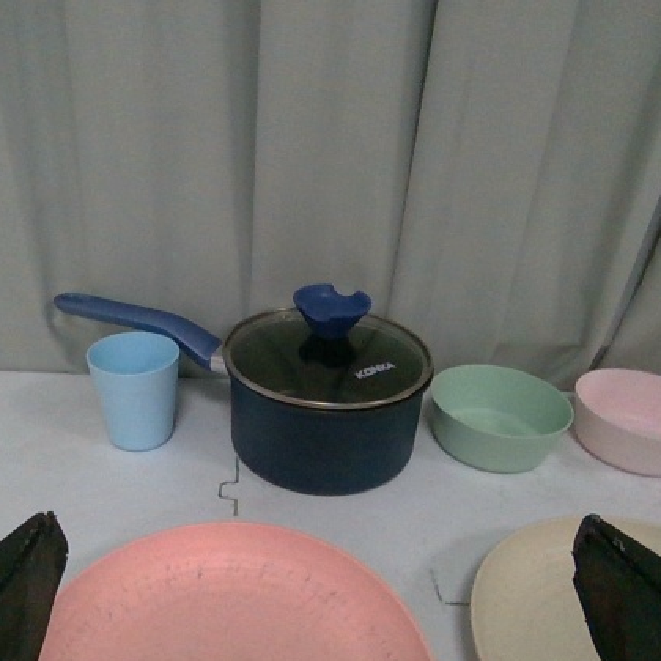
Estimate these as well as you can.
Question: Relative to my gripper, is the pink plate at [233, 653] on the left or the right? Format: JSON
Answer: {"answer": "left"}

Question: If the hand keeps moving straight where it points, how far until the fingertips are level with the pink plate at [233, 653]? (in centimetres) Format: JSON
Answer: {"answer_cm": 16.6}

